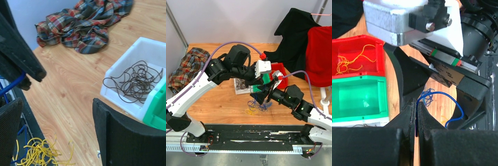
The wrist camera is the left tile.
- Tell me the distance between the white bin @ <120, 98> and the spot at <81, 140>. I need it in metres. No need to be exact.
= 0.14
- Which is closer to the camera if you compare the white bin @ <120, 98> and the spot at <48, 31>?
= white bin @ <120, 98>
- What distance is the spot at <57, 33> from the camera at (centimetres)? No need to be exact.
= 60
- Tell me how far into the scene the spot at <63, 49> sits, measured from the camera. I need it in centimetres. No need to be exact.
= 62
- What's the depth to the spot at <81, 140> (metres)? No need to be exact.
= 0.38
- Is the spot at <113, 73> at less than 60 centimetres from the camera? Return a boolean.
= True
